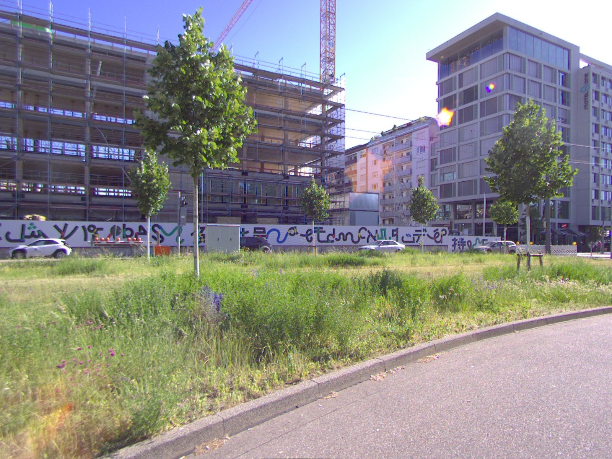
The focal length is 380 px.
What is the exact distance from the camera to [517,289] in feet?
28.6

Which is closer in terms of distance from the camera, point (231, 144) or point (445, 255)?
point (231, 144)

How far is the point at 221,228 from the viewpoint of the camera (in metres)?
24.5

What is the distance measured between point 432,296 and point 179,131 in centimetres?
595

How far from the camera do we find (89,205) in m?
35.5

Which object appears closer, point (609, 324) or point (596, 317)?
point (609, 324)

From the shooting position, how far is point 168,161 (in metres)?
6.78

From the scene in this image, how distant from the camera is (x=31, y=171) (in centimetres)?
4147

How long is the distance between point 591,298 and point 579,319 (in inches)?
76.2

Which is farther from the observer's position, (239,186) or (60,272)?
(239,186)

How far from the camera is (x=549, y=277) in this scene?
9040mm

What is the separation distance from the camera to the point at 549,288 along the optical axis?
8704mm

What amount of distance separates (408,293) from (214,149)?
15.1 ft

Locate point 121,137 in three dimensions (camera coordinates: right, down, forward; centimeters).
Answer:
(-1808, -858, 3659)

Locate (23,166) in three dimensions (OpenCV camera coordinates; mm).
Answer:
(-29521, -6344, 39094)

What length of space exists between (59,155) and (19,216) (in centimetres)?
649

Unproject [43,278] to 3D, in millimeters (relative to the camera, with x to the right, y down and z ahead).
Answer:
(-8884, 1589, 12622)

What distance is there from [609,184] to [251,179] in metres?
67.6

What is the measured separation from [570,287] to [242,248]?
1784cm

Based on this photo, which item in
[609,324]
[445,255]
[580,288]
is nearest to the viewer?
[609,324]

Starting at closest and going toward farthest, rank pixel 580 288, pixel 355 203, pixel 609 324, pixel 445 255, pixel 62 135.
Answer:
1. pixel 609 324
2. pixel 580 288
3. pixel 445 255
4. pixel 62 135
5. pixel 355 203

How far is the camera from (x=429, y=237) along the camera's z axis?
144ft

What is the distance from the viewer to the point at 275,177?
44.7 metres
